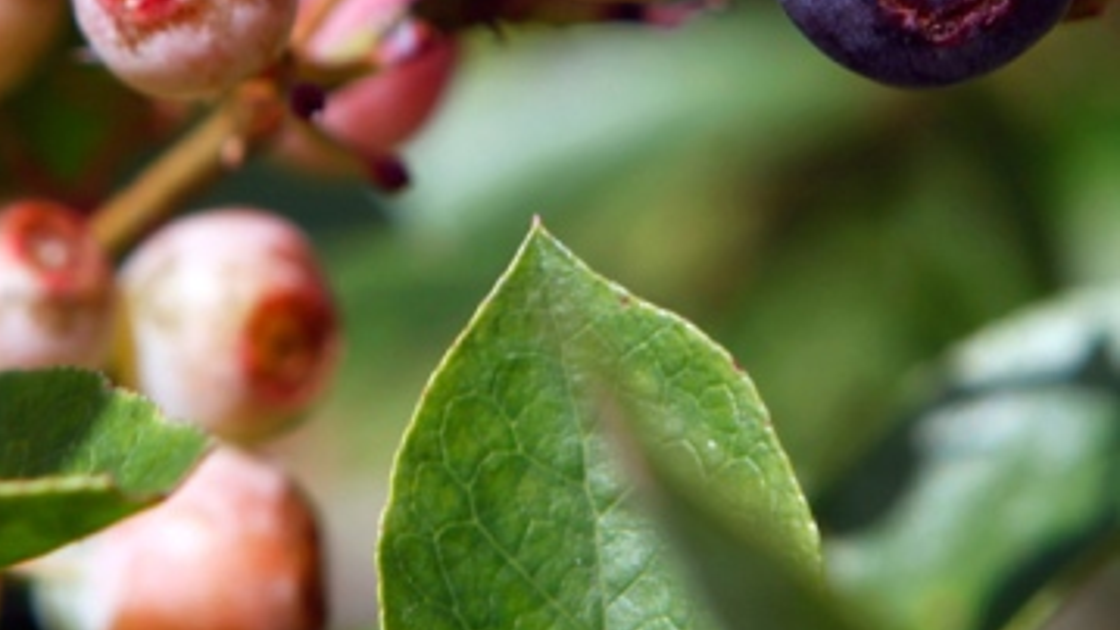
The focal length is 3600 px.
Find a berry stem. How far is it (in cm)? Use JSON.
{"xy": [191, 163], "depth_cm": 17.4}
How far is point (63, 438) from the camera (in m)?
0.139
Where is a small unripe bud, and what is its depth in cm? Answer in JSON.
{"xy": [198, 594], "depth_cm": 17.0}
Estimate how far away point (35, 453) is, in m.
0.140
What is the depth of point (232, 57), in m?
0.155
